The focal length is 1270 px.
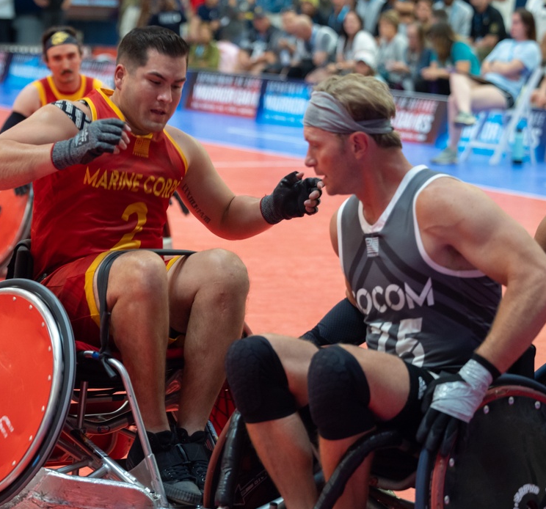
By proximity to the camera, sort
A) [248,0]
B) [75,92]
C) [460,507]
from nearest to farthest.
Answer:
1. [460,507]
2. [75,92]
3. [248,0]

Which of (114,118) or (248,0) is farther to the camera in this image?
(248,0)

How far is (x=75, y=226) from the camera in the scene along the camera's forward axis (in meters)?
4.49

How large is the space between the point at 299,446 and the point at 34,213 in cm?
164

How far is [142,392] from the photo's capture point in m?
4.13

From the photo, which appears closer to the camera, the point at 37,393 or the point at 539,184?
the point at 37,393

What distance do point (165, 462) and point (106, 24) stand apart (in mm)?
27357

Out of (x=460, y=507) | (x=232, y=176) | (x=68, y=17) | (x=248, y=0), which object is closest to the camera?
(x=460, y=507)

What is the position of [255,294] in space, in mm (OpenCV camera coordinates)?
(-115, 255, 8113)

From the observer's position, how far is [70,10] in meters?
29.9

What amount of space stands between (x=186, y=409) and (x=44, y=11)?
83.0ft

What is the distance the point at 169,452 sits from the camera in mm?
4114

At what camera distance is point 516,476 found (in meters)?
3.40

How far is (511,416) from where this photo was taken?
3407 millimetres

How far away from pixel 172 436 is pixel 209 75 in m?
17.0

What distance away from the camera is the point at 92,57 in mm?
23288

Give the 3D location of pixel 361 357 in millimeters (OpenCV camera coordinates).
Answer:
(231, 269, 3327)

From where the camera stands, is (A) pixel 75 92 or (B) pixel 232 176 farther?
(B) pixel 232 176

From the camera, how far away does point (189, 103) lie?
2112 centimetres

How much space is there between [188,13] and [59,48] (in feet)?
59.9

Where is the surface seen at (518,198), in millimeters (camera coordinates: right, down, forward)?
(2387, -545, 12436)

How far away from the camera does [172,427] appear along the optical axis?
4283 millimetres

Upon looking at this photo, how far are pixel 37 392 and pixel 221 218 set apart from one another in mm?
1198
